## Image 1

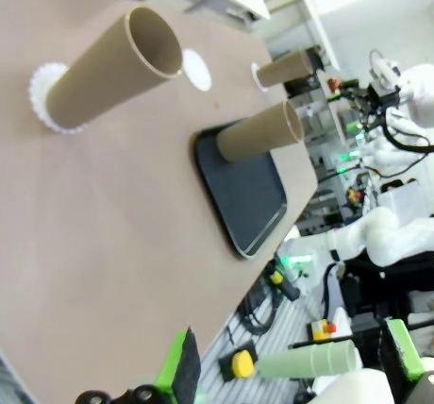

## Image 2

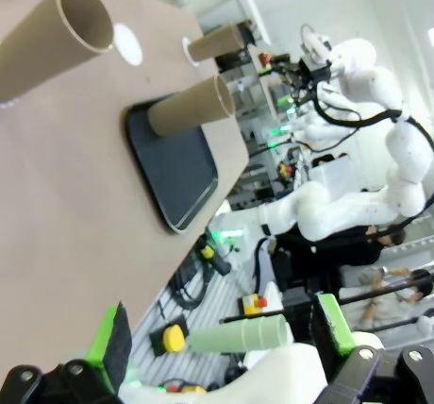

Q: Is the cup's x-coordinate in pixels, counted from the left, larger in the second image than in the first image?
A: no
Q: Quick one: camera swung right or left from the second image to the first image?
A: left
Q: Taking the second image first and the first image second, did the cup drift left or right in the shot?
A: right
